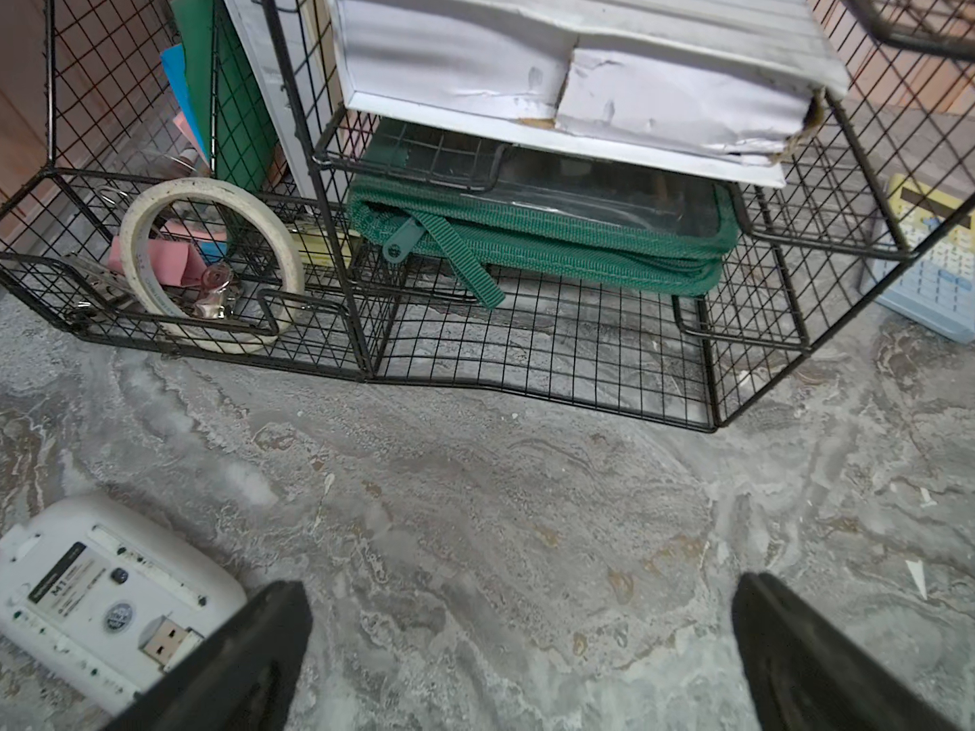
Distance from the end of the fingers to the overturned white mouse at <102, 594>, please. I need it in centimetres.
The distance from the fingertips to the overturned white mouse at <102, 594> is 20.0 centimetres.
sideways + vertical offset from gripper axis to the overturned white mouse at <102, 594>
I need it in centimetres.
To center the overturned white mouse at <102, 594> on the tool axis, the gripper moves 17.2 centimetres left and 8.5 centimetres down.
